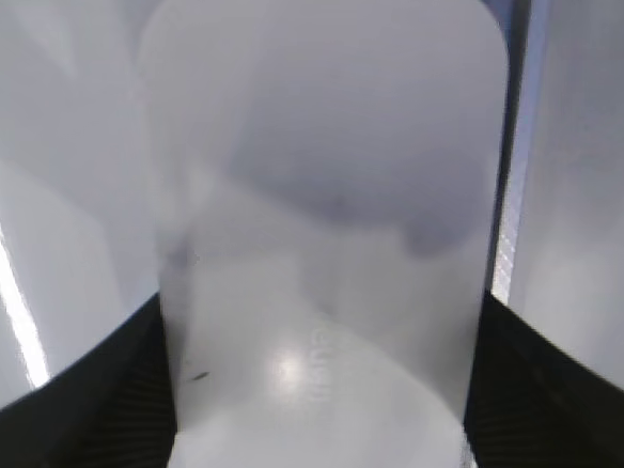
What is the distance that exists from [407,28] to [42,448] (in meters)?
0.076

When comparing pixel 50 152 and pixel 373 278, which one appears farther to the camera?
pixel 50 152

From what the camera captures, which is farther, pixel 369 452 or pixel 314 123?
pixel 369 452

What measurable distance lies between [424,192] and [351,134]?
17mm

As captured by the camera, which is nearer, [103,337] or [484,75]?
[484,75]

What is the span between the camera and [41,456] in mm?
63

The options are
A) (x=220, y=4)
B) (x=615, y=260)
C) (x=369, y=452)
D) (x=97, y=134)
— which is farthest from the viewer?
(x=615, y=260)

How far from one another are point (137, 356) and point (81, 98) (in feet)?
0.237

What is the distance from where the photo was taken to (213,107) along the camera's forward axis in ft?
0.280

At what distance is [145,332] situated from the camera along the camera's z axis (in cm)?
9.5

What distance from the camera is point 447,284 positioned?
0.320 ft

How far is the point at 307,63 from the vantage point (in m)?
0.083

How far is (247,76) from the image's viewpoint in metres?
0.084

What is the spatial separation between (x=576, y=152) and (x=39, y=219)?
148 millimetres

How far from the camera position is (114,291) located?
15.6 cm

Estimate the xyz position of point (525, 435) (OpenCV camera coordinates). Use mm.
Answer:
(33, 31, 83)

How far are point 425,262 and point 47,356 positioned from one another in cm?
12.9

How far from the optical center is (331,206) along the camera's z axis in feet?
0.299

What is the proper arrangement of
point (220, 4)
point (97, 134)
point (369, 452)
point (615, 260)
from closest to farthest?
point (220, 4) → point (369, 452) → point (97, 134) → point (615, 260)

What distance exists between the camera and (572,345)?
0.583 ft

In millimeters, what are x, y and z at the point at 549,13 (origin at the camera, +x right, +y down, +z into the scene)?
(57, -53, 123)

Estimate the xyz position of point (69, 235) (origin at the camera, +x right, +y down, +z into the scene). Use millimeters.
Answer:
(-67, 0, 148)
